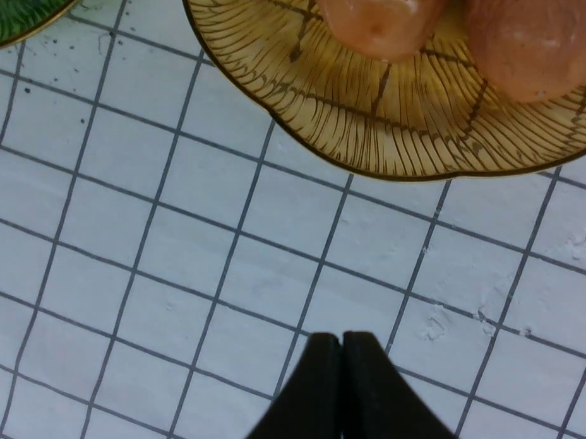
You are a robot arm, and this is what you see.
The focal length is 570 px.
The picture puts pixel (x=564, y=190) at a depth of 28.6 cm.
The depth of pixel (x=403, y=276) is 30.3 cm.
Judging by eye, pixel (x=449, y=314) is 30.0 cm from the camera.
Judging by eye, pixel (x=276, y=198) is 31.2 cm from the camera.
